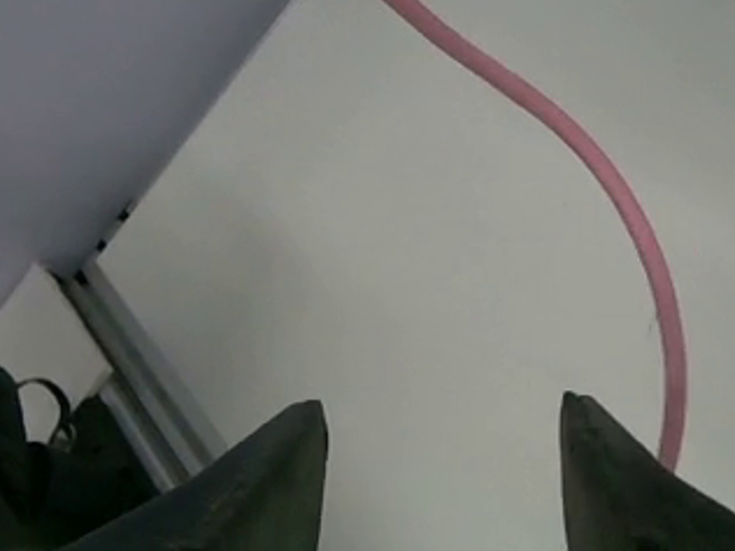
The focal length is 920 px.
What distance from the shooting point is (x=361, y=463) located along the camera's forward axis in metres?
0.45

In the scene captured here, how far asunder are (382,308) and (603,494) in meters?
0.39

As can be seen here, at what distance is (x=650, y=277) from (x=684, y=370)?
0.05 m

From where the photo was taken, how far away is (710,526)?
0.09 meters

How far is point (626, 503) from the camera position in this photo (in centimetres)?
9.3

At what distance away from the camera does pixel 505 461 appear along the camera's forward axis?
1.294ft

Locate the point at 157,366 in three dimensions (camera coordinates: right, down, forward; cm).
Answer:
(-13.1, 5.8, 59.9)

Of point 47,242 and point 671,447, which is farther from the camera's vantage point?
point 47,242

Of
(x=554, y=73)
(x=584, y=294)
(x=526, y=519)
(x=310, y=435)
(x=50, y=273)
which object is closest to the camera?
(x=310, y=435)

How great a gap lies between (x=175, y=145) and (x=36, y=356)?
20.3 cm

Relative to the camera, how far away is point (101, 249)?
0.75 metres

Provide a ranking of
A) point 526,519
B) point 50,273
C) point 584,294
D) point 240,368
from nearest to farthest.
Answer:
point 526,519 < point 584,294 < point 240,368 < point 50,273

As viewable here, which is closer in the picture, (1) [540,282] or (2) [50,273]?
(1) [540,282]

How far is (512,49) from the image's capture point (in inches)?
20.29

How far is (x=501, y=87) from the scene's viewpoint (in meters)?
0.49

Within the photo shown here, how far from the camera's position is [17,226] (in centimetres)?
74.8

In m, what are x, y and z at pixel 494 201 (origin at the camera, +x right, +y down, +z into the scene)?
(0.066, -0.038, 0.471)

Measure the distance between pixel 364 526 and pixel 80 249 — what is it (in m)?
0.44

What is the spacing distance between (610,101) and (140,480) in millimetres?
337

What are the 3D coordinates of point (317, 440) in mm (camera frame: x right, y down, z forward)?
(-7, 25, 138)

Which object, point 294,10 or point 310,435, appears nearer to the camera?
point 310,435

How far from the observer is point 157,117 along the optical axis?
2.515 feet

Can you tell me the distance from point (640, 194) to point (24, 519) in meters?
0.34
